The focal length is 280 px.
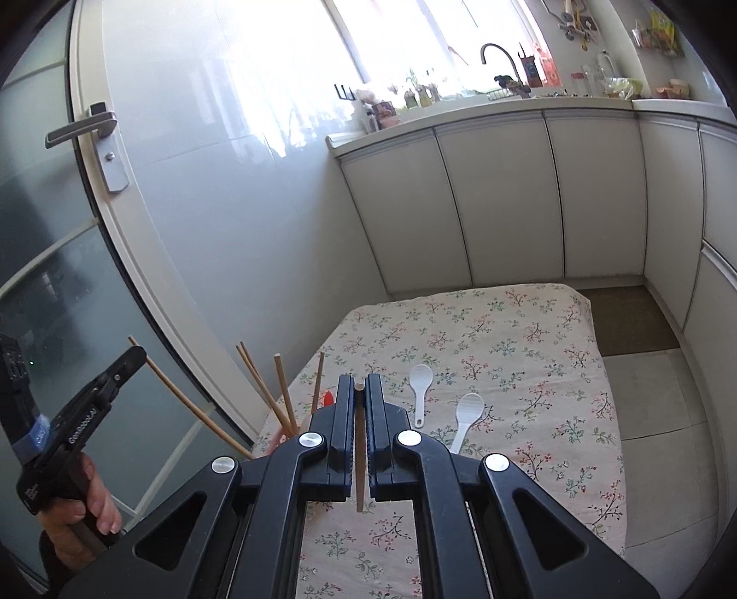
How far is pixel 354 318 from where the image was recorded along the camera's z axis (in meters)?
0.76

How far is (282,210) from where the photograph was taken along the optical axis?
771mm

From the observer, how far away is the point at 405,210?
3.435 feet

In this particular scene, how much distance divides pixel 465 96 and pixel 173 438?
1752 millimetres

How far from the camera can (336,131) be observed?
3.349ft

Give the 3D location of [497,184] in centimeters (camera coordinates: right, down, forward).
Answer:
(48.2, -44.7, 83.7)

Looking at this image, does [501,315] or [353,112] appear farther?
[353,112]

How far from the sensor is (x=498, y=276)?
1.04m

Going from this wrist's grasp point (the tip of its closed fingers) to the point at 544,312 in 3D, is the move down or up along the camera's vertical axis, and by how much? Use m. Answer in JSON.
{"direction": "up", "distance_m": 0.034}

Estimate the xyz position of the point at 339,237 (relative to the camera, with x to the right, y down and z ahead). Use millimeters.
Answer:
(-74, -272, 1017)

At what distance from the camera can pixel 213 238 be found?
57.6 centimetres

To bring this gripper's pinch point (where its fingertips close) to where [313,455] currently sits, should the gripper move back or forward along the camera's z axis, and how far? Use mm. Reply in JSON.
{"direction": "back", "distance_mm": 54}

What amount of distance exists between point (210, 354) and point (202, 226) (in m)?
0.31

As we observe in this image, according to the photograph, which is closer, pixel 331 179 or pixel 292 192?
pixel 292 192

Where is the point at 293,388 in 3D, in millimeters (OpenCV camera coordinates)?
(-140, 164, 574)

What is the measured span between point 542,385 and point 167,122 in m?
0.93

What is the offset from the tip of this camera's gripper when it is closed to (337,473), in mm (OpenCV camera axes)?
(-7, 9, -59)

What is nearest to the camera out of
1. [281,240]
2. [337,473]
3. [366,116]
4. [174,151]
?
[337,473]

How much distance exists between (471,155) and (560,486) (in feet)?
3.17

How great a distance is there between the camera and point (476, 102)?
42.53 inches

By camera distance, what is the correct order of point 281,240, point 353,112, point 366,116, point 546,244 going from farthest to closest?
point 366,116
point 353,112
point 546,244
point 281,240

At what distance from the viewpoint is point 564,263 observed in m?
0.88

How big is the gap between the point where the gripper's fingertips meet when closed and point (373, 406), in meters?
0.03

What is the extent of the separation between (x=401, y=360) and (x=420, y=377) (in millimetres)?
68

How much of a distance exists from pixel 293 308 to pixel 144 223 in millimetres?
508

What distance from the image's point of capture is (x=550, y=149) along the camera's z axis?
26.50 inches
